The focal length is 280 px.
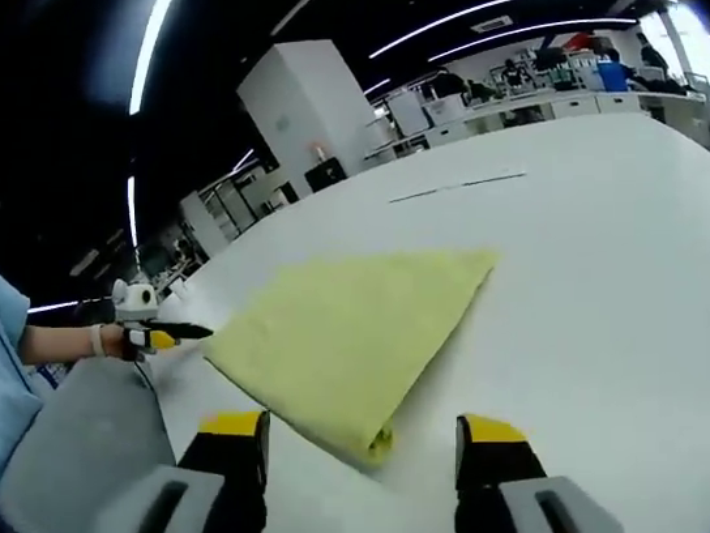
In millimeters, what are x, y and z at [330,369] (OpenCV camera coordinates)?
(-19, 81, 207)

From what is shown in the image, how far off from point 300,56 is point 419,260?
10.896 feet

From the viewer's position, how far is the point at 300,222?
0.908 m

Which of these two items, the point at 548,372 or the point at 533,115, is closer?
the point at 548,372

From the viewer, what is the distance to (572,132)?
0.466 m

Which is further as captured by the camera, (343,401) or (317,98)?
(317,98)

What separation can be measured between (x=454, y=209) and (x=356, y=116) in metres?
3.089

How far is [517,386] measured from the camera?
0.121m

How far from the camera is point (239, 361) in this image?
0.947 ft

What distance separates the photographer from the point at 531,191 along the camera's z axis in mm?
306

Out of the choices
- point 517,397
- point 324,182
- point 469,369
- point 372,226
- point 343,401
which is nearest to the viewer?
point 517,397

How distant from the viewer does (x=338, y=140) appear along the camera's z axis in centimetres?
273.6

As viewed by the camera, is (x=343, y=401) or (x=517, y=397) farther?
(x=343, y=401)

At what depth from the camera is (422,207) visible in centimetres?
45.1

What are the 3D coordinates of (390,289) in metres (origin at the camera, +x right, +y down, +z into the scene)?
(0.035, 0.022, 0.268)

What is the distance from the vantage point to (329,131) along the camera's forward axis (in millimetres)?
2666

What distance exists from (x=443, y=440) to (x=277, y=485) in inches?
4.30

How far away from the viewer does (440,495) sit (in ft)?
0.297

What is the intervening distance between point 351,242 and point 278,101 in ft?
10.073

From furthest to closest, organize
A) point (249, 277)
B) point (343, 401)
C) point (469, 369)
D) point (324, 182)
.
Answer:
1. point (324, 182)
2. point (249, 277)
3. point (343, 401)
4. point (469, 369)

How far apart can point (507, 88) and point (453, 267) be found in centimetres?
589.6

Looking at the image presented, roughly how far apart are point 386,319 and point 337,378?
0.217ft

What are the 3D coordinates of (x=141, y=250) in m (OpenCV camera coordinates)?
(-4.701, -0.464, 4.739)
